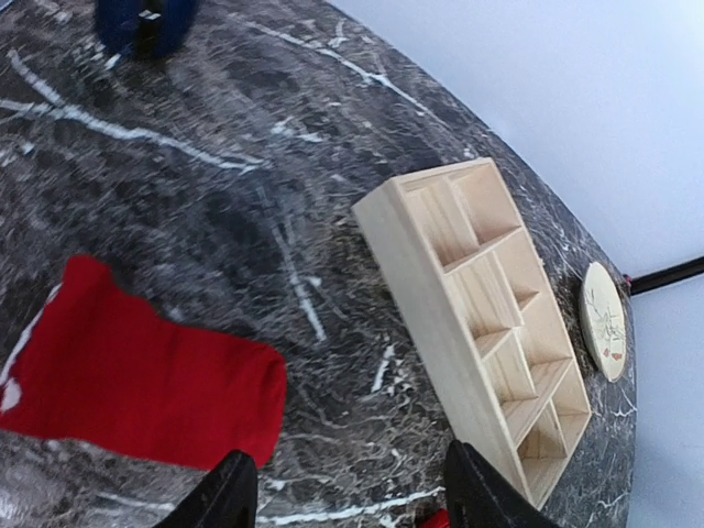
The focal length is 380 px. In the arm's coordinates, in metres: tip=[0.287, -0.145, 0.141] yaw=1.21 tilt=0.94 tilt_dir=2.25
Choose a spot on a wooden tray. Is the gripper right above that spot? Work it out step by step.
Wooden tray: pixel (495, 331)
Going straight down, the gripper lands at: (218, 426)
Error right in the picture ≈ 0.237 m
Error up in the picture ≈ 0.070 m
Picture right, in the arm's axes = (cos(yaw), sin(yaw)) = (cos(1.21), sin(1.21)) = (0.353, 0.936)
Picture up, in the arm's axes = (-sin(yaw), cos(yaw)) = (-0.936, 0.353)
Move = error right × picture right + error up × picture up = 0.237 × (0.353, 0.936) + 0.070 × (-0.936, 0.353) = (0.018, 0.247) m
New position = tip + move = (0.287, -0.145) + (0.018, 0.247) = (0.305, 0.102) m
Distance to move = √(0.018² + 0.247²) = 0.248 m
Lined up (within 0.02 m)? 0.248 ≥ 0.02, so no
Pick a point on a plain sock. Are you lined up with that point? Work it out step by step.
Plain sock: pixel (133, 380)
Going straight down, the gripper lands at: (218, 426)
Error right in the picture ≈ -0.049 m
Error up in the picture ≈ 0.022 m
Picture right, in the arm's axes = (cos(yaw), sin(yaw)) = (cos(1.21), sin(1.21)) = (0.353, 0.936)
Picture up, in the arm's axes = (-sin(yaw), cos(yaw)) = (-0.936, 0.353)
Move = error right × picture right + error up × picture up = -0.049 × (0.353, 0.936) + 0.022 × (-0.936, 0.353) = (-0.038, -0.038) m
New position = tip + move = (0.287, -0.145) + (-0.038, -0.038) = (0.249, -0.183) m
Distance to move = √((-0.038)² + (-0.038)²) = 0.054 m
Lined up (within 0.02 m)? 0.054 ≥ 0.02, so no
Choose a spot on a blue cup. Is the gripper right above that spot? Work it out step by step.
Blue cup: pixel (144, 17)
Going straight down, the gripper lands at: (218, 426)
Error right in the picture ≈ -0.096 m
Error up in the picture ≈ 0.220 m
Picture right, in the arm's axes = (cos(yaw), sin(yaw)) = (cos(1.21), sin(1.21)) = (0.353, 0.936)
Picture up, in the arm's axes = (-sin(yaw), cos(yaw)) = (-0.936, 0.353)
Move = error right × picture right + error up × picture up = -0.096 × (0.353, 0.936) + 0.220 × (-0.936, 0.353) = (-0.240, -0.012) m
New position = tip + move = (0.287, -0.145) + (-0.240, -0.012) = (0.047, -0.157) m
Distance to move = √((-0.240)² + (-0.012)²) = 0.240 m
Lined up (within 0.02 m)? 0.240 ≥ 0.02, so no
